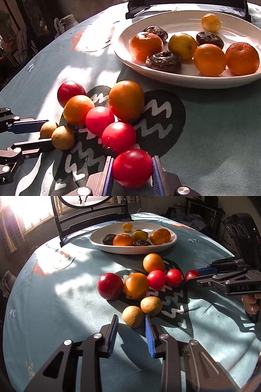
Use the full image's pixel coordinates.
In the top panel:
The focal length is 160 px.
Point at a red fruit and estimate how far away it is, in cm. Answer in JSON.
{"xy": [132, 166], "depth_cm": 10.6}
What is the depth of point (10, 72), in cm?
231.3
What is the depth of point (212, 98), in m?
0.156
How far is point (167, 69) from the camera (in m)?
0.169
